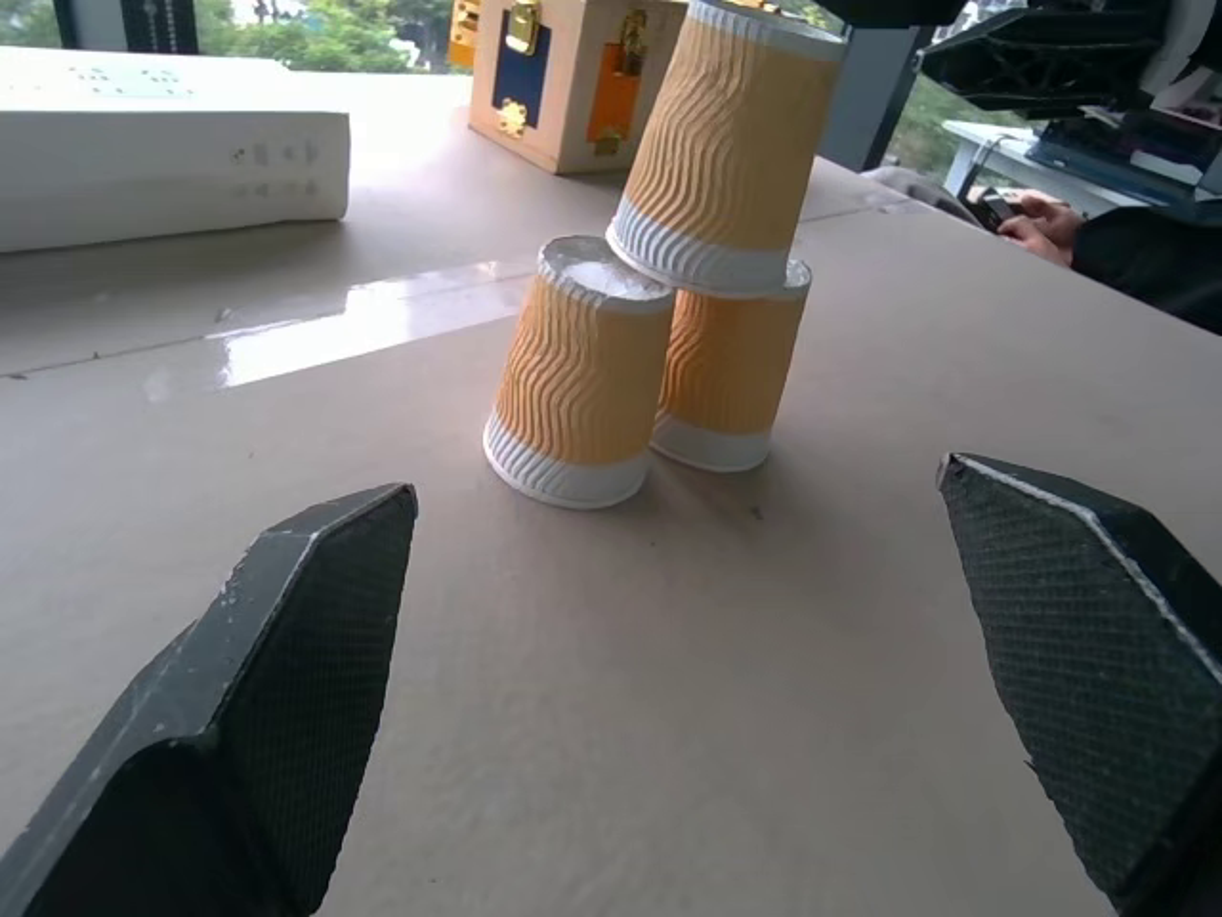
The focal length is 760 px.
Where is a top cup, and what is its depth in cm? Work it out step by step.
Location: (711, 205)
Edges: (646, 130), (808, 171)
Apparent span = sqrt((808 - 646)^2 + (171 - 130)^2) = 167 px
Physical span ≈ 5.8 cm
Distance from the camera = focal length * physical span / apparent span = 760 * 5.8 / 167 = 26.4 cm
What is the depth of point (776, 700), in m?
0.236
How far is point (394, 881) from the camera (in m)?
0.169
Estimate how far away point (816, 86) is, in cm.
24.1
